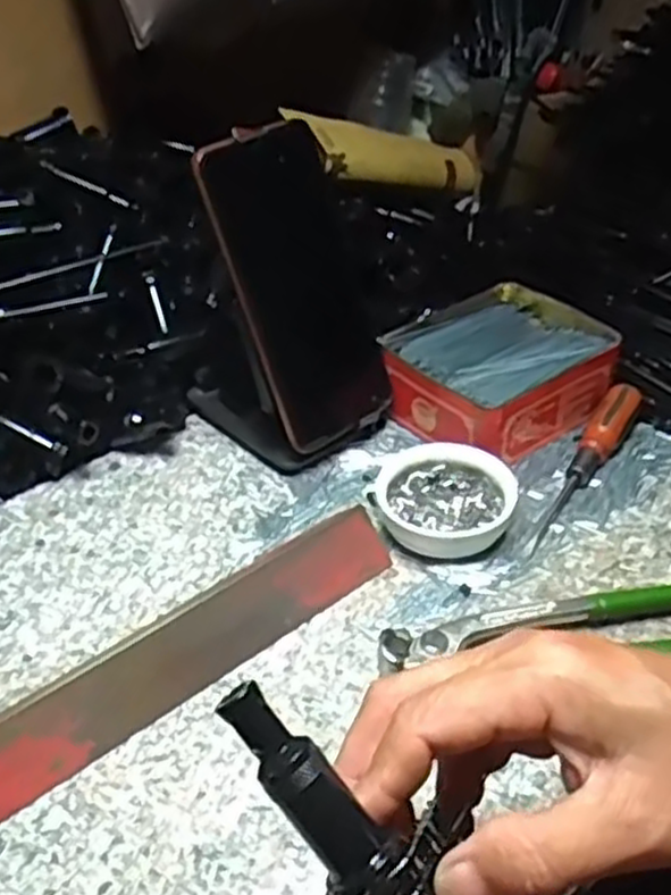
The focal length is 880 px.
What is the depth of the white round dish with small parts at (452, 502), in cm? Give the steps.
Opposite edges: (369, 497), (518, 497)
Physical span: about 7.9 cm
Span in the image = 518 - 369 = 149 px
Distance from the camera = focal length * physical span / span in the image = 880 * 7.9 / 149 = 46.7 cm
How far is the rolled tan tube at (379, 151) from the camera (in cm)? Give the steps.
Opposite edges: (282, 118), (476, 158)
Physical span: about 15.8 cm
Span in the image = sqrt((476 - 282)^2 + (158 - 118)^2) = 198 px
Distance from the camera = focal length * physical span / span in the image = 880 * 15.8 / 198 = 70.2 cm
